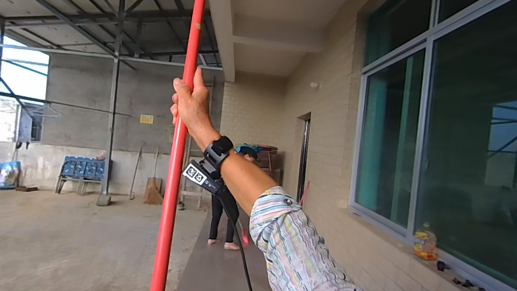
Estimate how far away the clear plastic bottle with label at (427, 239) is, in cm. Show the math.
Endpoints: (425, 222), (425, 260)
Physical size ≈ 20.7 cm
Size in the image = 260 - 222 = 38 px
Focal length ≈ 240 px
Distance from the camera = focal length * physical size / size in the image = 240 * 20.7 / 38 = 130.7 cm
